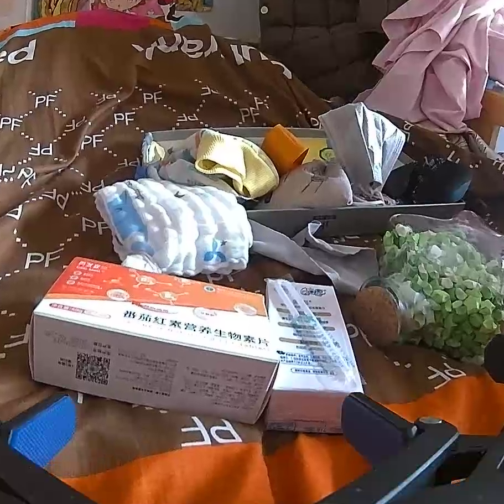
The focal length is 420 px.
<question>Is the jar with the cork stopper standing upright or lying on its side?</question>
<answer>The jar is lying on its side.</answer>
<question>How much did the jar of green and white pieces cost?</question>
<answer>The photo can't tell me what the jar cost.</answer>
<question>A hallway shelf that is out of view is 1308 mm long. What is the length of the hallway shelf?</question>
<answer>The hallway shelf is 1308 mm long.</answer>
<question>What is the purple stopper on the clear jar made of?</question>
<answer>The stopper is brown, and looks like cork.</answer>
